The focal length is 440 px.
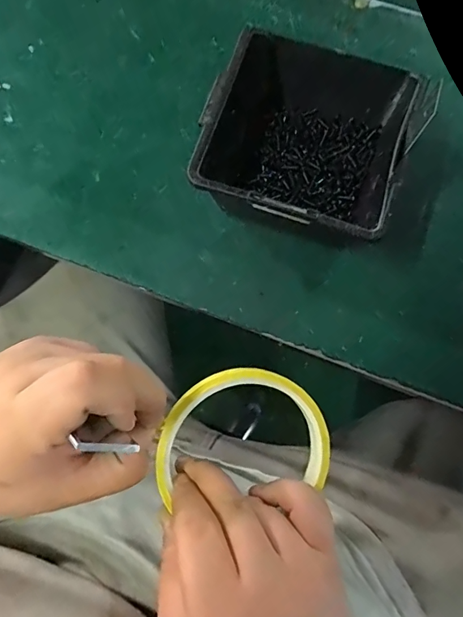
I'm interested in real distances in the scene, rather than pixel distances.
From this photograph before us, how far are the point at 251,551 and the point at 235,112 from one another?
26.7cm

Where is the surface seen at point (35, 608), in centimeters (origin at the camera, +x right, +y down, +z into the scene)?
(-9.3, 14.3, 21.0)

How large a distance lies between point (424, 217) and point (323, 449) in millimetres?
183

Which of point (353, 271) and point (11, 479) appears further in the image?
point (353, 271)

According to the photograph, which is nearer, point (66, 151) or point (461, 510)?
point (66, 151)

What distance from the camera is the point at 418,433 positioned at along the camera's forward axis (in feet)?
1.532

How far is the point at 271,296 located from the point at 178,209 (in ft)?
0.298

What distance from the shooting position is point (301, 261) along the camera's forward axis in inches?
12.02

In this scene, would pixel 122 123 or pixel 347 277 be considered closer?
pixel 347 277

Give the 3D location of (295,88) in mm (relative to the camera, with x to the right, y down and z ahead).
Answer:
(45, -153, 308)

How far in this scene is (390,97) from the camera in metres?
0.300

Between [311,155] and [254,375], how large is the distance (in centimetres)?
16.8

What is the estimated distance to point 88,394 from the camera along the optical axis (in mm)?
170

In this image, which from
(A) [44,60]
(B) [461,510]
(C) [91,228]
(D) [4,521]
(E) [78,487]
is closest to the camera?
(E) [78,487]

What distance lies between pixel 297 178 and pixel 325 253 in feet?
0.184

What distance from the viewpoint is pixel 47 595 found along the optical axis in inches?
8.61

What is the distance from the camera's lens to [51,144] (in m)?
0.332

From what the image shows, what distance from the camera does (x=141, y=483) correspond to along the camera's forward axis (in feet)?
0.937

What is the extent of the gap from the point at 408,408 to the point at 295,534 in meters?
0.368

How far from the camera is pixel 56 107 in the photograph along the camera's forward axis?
340mm

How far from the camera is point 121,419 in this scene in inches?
7.40

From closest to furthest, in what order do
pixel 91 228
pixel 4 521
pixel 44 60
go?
pixel 4 521 < pixel 91 228 < pixel 44 60

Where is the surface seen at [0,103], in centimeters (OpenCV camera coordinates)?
(-17.8, -15.8, 34.0)
